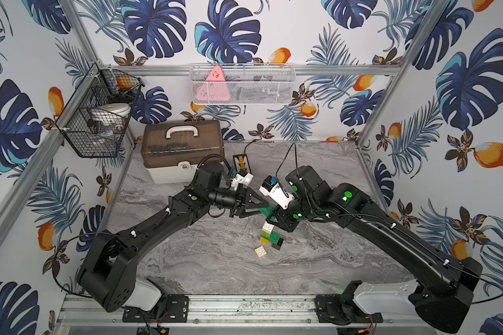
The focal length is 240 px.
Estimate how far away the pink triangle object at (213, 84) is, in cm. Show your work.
Edges: (213, 67), (213, 100)
Physical span ≈ 11.8 cm
Span in the image = 100 - 67 = 33 px
Distance = focal length * physical span / span in the image = 240 * 11.8 / 33 = 85.8 cm
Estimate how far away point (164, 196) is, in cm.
103.4
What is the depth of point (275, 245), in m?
0.86
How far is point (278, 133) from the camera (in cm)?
122.5
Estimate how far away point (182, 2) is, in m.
0.78
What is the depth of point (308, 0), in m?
0.78
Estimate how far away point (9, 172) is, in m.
0.58
